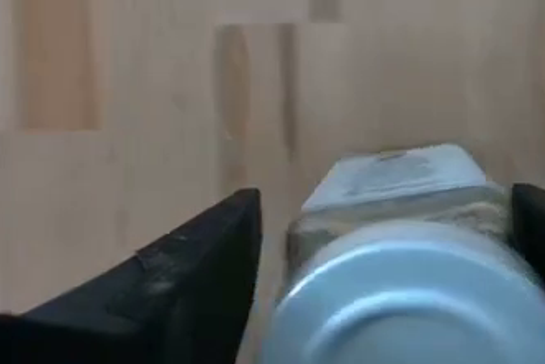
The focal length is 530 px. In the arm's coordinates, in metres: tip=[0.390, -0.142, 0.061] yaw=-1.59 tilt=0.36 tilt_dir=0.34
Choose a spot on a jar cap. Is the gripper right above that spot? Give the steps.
Jar cap: pixel (417, 315)
Spot straight below the gripper: (381, 206)
Offset right in the image ≈ 0.006 m
Offset up in the image ≈ -0.007 m
Image right, in the arm's axes = (cos(yaw), sin(yaw)) = (cos(-1.59), sin(-1.59)) = (-0.019, -1.000)
Image up, in the arm's axes = (-sin(yaw), cos(yaw)) = (1.000, -0.019)
Move = offset right * image right + offset up * image up = 0.006 * (-0.019, -1.000) + (-0.007) * (1.000, -0.019) = (-0.007, -0.006) m
Goal = tip + move = (0.390, -0.142) + (-0.007, -0.006) = (0.383, -0.148) m
Length of the move = sqrt((-0.007)^2 + (-0.006)^2) = 0.009 m
Lined up (within 0.02 m)? 0.009 < 0.02, so yes
